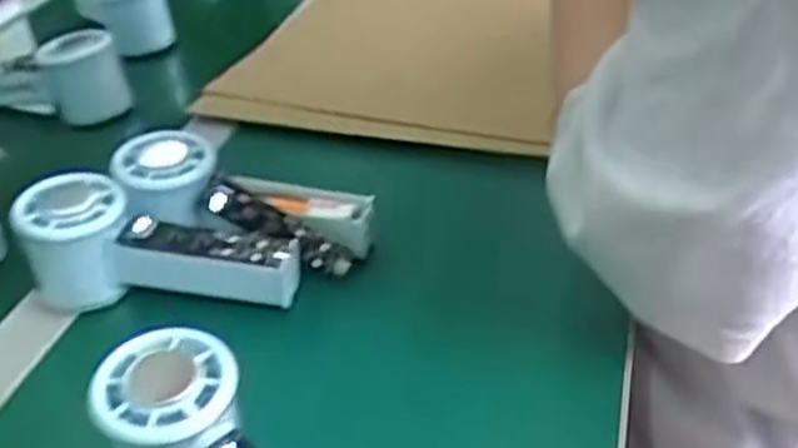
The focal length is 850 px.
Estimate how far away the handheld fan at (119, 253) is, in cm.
46.2
